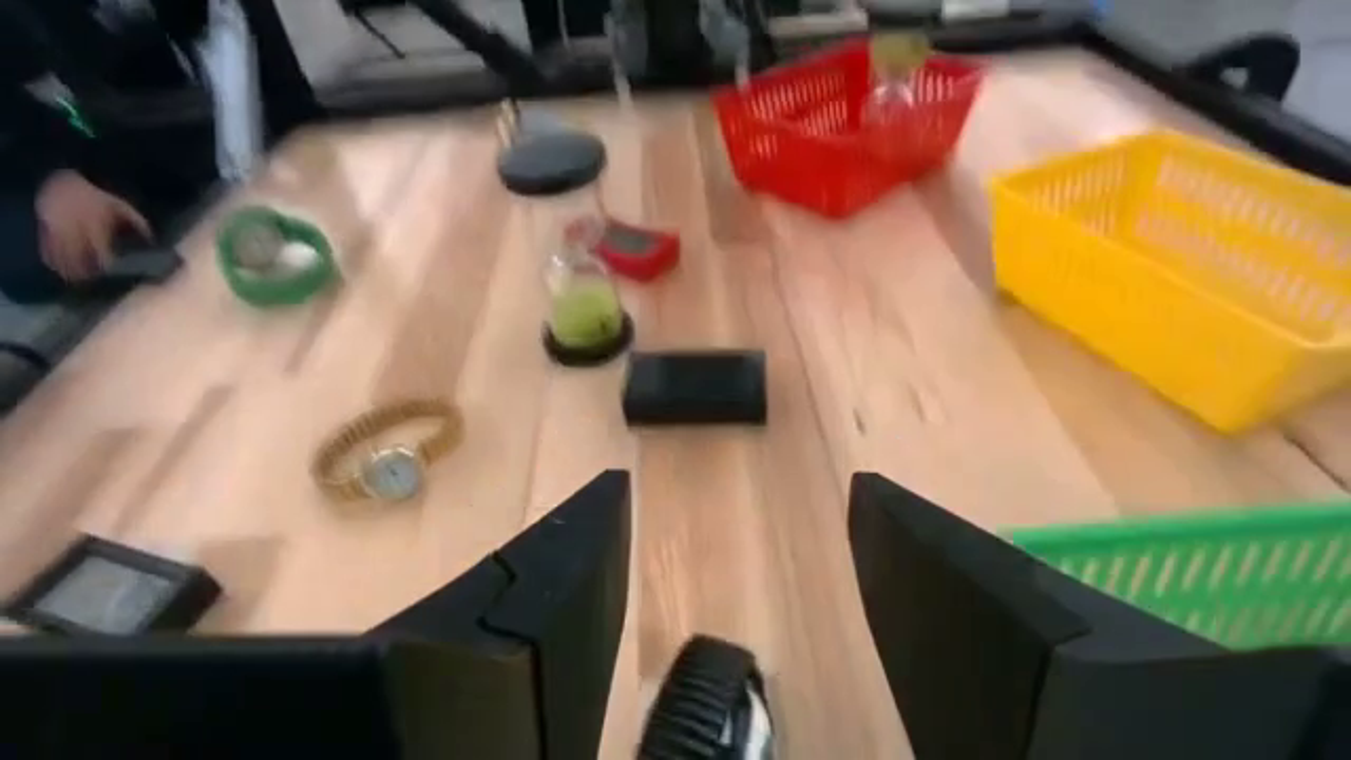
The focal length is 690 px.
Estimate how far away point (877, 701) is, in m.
0.204
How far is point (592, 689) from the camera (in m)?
0.081
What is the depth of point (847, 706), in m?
0.204
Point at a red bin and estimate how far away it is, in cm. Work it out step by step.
Position in the image: (824, 159)
Edge pixels: (735, 169), (978, 83)
Span in the image = √((978 - 735)² + (169 - 83)²) = 258 px
Physical span ≈ 15.9 cm
Distance from the camera = focal length × physical span / span in the image = 690 × 15.9 / 258 = 42.5 cm
